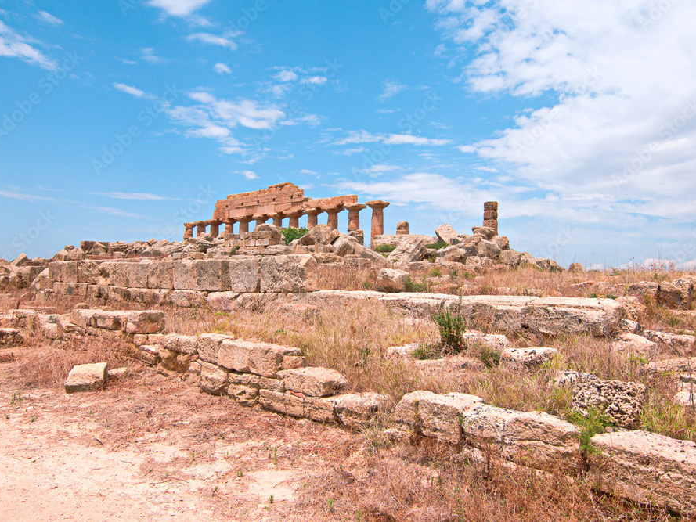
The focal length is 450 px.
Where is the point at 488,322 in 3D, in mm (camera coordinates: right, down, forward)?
(1759, 770, 5622)

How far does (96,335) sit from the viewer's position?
6934 mm

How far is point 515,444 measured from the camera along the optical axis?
284 cm

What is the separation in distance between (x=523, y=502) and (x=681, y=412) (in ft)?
4.13

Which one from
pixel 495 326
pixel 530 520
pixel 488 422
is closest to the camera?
pixel 530 520

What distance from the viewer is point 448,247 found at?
14.4 m

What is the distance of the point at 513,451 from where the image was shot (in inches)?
112

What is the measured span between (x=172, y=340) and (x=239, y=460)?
9.68ft

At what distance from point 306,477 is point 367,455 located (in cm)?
49

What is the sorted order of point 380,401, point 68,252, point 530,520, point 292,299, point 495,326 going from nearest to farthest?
point 530,520
point 380,401
point 495,326
point 292,299
point 68,252

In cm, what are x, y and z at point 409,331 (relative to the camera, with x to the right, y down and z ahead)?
(73, 84, 532)

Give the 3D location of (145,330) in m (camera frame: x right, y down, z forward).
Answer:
(-2.99, 1.03, 6.54)

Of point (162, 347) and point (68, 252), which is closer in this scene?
point (162, 347)

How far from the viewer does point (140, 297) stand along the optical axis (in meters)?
9.54

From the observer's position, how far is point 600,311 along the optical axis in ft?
16.2

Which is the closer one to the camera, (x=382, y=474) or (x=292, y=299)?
(x=382, y=474)

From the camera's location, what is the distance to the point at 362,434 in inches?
144

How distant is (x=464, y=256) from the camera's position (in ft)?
45.6

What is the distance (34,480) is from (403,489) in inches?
106

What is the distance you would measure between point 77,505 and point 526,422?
2.98 m

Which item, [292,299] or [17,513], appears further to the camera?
[292,299]

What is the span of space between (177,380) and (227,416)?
1598 mm

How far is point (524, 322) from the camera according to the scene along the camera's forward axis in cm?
533
